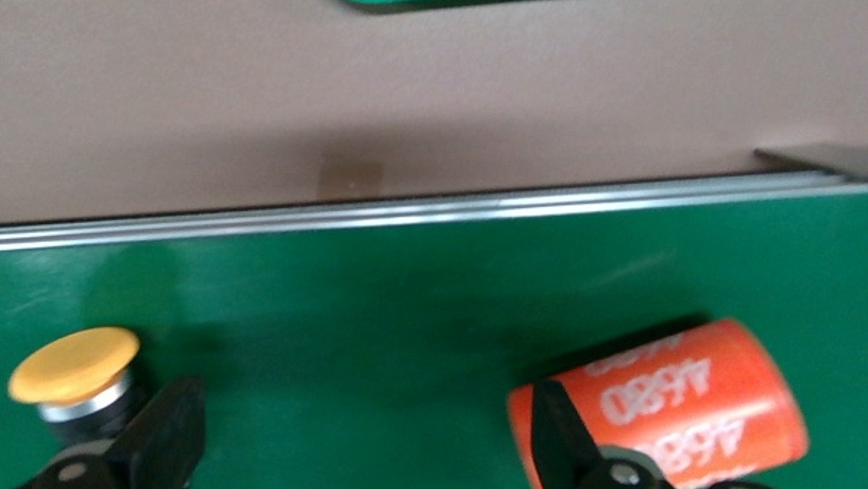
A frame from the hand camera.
Q: To move the yellow-orange-capped button at pixel (67, 372) farther from the frame's centre, would a left or right pan of the camera help?
A: Right
Q: Is the gripper's left side, from the camera's view, the side facing the yellow-orange-capped button at pixel (67, 372)?
A: Yes
